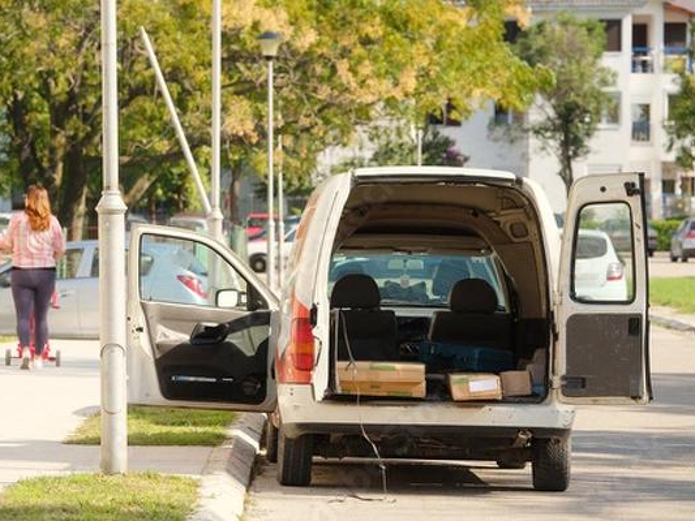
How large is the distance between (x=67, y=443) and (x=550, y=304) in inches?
137

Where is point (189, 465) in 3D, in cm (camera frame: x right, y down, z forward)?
(-96, 124, 1113)

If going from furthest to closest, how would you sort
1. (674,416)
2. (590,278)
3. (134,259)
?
(590,278) > (674,416) > (134,259)

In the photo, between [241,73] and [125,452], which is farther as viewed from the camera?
[241,73]

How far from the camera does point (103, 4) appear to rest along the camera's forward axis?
10146mm

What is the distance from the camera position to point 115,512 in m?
8.82

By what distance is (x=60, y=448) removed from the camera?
1191 cm

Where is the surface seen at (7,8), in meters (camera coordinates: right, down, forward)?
(-6.50, -4.82, 35.04)

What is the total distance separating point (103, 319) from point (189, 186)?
5794cm

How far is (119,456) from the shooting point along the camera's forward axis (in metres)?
10.3

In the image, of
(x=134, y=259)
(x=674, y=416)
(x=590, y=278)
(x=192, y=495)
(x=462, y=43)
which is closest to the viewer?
(x=192, y=495)

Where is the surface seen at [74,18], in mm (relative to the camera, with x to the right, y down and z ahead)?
(-5189, -4606, 34959)

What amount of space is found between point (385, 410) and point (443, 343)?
5.67ft

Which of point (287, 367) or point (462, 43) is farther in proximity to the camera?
point (462, 43)

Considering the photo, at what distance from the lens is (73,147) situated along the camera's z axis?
3749cm

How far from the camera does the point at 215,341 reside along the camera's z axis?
12017mm

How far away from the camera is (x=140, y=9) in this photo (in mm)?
34157

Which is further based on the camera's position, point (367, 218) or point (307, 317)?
point (367, 218)

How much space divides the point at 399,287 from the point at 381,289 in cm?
13

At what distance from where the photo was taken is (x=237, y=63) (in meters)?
37.4

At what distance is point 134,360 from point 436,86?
25.7 metres

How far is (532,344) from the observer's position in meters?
12.4

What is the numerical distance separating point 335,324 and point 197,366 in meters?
1.14
